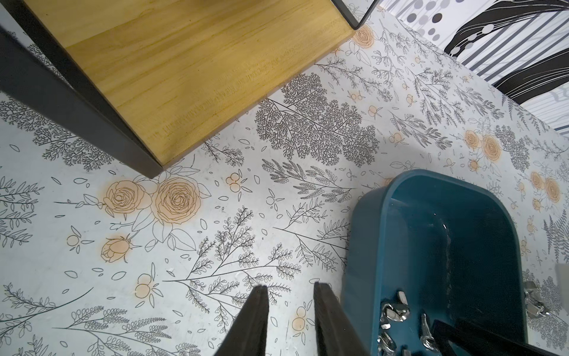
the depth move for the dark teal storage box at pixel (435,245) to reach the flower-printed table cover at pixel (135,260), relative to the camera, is closer
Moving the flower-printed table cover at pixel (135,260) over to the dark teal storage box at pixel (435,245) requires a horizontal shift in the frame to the right.
